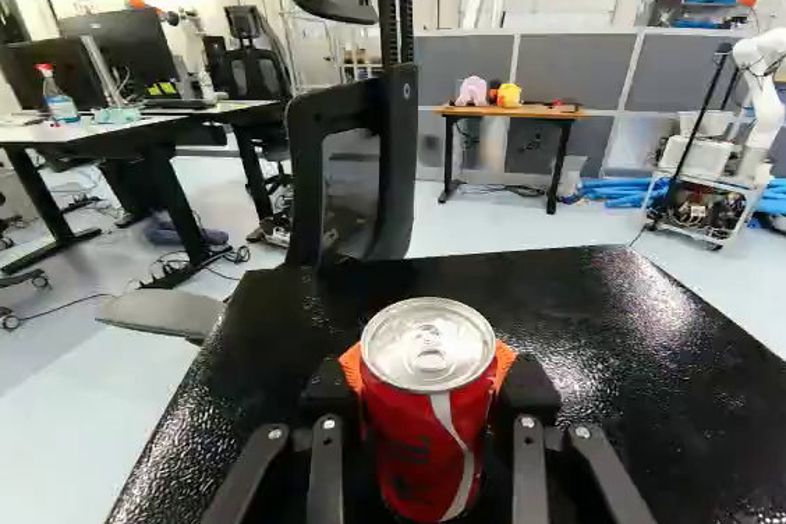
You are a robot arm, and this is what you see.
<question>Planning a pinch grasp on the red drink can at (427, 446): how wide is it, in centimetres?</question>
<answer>Something like 5.0 cm.</answer>
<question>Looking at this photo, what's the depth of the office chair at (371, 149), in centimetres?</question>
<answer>Estimated at 53.9 cm.</answer>
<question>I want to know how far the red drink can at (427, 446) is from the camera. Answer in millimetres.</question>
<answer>I'd estimate 136 mm.</answer>
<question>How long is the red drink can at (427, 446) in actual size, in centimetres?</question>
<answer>around 11.1 cm</answer>
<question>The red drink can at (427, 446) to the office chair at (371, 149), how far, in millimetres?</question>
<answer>Around 503 mm.</answer>
